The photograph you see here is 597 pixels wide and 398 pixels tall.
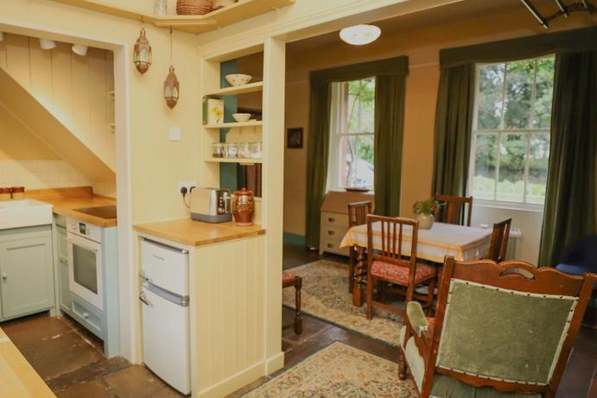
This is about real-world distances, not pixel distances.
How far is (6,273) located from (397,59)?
4.52 m

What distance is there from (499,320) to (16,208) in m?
3.26

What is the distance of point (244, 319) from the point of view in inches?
95.1

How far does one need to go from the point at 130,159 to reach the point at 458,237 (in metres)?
2.60

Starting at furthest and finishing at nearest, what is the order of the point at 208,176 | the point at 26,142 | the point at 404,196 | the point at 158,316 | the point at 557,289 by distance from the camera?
the point at 404,196 > the point at 26,142 > the point at 208,176 > the point at 158,316 > the point at 557,289

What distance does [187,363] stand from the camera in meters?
2.23

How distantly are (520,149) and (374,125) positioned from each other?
1565mm

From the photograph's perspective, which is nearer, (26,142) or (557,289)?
(557,289)

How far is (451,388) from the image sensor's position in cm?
200

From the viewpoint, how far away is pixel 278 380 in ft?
8.29

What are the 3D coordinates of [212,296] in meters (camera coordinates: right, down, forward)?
(-0.47, 0.53, 2.21)

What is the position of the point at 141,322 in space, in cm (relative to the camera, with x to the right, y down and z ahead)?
(-102, 79, 256)

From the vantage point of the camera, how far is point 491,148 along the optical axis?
4712mm

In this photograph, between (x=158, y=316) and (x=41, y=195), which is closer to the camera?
(x=158, y=316)

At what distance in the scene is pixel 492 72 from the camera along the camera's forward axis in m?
4.62

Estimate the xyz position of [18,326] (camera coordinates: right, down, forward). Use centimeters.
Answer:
(-218, 100, 296)

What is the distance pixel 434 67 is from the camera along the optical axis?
15.8ft

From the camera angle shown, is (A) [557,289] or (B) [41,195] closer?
(A) [557,289]

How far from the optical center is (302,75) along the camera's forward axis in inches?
234

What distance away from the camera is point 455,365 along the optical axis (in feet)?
6.28

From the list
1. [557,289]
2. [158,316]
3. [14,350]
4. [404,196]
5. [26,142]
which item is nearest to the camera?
[14,350]

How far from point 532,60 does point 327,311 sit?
3.15 metres

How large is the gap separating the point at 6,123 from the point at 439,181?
441 cm
